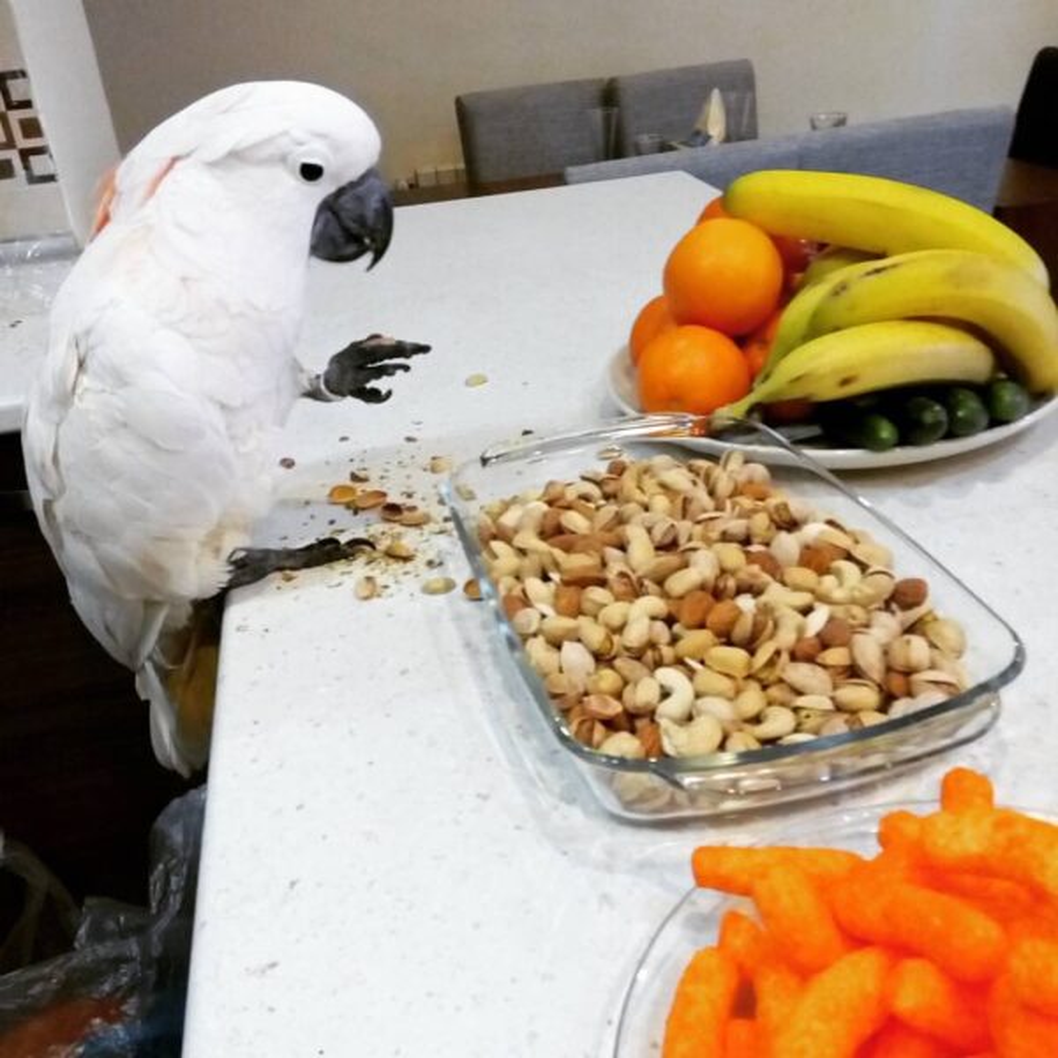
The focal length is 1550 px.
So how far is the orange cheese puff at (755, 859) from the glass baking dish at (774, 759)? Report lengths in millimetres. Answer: 57 mm
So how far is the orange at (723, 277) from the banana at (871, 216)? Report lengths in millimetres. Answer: 104 mm
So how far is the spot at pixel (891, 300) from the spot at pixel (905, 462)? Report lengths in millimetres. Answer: 97 mm
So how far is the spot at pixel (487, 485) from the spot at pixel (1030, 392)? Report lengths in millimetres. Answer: 346 mm
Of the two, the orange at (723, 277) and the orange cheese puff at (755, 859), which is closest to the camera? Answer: the orange cheese puff
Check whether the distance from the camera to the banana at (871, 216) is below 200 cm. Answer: yep
